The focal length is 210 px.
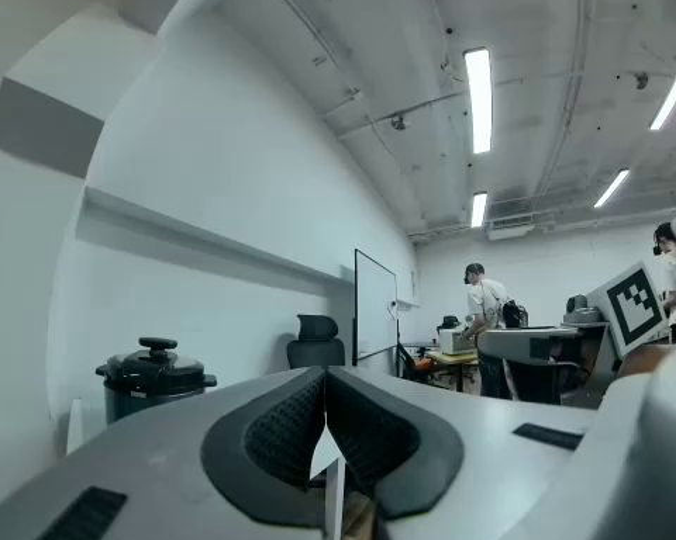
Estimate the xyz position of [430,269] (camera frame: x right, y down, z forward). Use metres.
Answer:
(2.315, -0.010, 5.172)

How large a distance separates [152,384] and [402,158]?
3299 millimetres

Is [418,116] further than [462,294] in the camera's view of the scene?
No

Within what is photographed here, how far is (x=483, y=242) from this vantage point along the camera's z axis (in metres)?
4.691

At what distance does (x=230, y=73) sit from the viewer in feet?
2.986

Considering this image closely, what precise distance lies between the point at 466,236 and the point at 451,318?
2340mm

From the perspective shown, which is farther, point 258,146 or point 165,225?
point 258,146

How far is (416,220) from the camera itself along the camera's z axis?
4098 millimetres

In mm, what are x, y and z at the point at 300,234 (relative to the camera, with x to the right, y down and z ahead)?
(-244, -237, 1367)

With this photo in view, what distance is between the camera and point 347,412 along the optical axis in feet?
0.287

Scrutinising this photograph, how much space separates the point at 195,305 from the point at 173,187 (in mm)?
531

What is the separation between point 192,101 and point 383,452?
129.9 cm

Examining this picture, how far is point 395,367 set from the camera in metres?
3.296

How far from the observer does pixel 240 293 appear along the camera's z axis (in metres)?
1.084

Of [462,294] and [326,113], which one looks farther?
[462,294]

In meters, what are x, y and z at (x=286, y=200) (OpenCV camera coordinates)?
(-0.321, -0.442, 1.275)

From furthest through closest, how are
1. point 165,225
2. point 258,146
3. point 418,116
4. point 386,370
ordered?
1. point 386,370
2. point 418,116
3. point 258,146
4. point 165,225

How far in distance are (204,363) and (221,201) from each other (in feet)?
2.530

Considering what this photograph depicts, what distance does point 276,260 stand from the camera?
126.2cm

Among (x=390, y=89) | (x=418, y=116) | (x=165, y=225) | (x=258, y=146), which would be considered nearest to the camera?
(x=165, y=225)

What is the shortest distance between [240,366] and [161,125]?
121.1cm

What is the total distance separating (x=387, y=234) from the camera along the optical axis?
3311 mm

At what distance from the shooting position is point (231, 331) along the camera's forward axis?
39.58 inches
